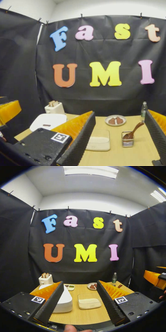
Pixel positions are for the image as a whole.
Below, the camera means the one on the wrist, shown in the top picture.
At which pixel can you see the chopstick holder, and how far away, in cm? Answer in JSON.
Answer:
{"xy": [127, 140], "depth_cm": 45.9}

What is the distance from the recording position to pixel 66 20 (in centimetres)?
119.5

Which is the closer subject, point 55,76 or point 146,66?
point 146,66

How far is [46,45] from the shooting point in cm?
117.8

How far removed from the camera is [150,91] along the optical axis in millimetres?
935

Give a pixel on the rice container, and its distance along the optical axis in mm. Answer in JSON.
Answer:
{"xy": [98, 143], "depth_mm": 550}

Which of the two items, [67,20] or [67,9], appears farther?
[67,9]

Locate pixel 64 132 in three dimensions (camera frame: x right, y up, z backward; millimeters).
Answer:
(-25, -60, -97)

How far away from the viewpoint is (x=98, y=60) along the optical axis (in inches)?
44.67

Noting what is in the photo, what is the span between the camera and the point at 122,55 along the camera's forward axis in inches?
41.73

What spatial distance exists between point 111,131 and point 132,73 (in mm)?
733

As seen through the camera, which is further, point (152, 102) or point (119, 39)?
point (119, 39)

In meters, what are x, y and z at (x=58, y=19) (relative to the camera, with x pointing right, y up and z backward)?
(-0.548, 1.172, -1.375)

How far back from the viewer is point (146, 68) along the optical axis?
948mm

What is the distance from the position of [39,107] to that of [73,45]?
0.96 metres

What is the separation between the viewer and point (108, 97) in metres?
1.09

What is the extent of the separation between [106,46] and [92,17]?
1.949 feet

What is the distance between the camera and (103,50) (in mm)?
1117

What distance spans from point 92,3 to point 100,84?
1611 mm
